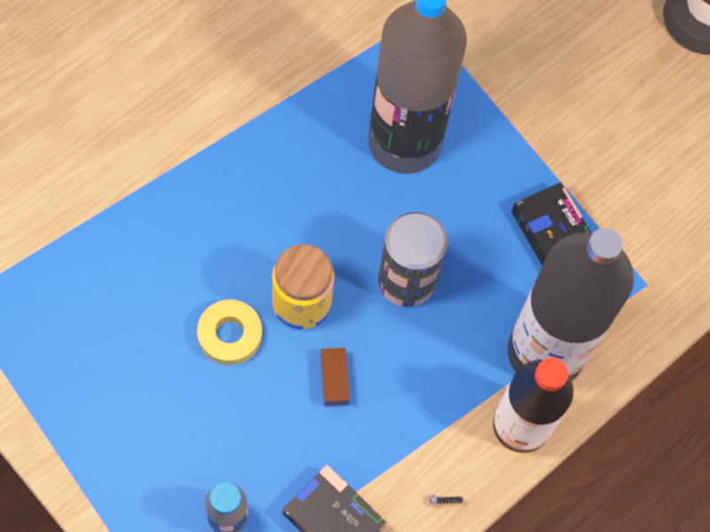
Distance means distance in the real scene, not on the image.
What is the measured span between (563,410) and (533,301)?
0.113 meters

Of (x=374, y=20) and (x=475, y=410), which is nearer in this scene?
(x=475, y=410)

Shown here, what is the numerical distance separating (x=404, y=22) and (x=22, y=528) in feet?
3.636

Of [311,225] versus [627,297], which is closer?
[627,297]

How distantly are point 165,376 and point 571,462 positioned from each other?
0.888 metres

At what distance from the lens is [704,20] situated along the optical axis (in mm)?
1730

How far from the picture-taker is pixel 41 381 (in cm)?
155.9

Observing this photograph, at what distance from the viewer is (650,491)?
2.232m

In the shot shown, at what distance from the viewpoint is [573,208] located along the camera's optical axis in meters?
1.639

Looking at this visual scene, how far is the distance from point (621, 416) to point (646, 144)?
68.9 cm

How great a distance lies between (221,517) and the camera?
1444 millimetres

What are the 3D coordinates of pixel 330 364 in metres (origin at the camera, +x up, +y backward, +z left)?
(-0.108, -1.561, 0.027)

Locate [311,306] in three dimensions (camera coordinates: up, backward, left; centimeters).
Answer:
(-4.3, -152.6, 4.7)

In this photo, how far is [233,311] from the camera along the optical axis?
1.581 m

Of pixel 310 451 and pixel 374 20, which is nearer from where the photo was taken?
pixel 310 451

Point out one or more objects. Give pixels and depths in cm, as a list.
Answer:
- bottle (226,508): 143.0 cm

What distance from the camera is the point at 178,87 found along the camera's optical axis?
67.05 inches

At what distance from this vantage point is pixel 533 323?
4.792ft
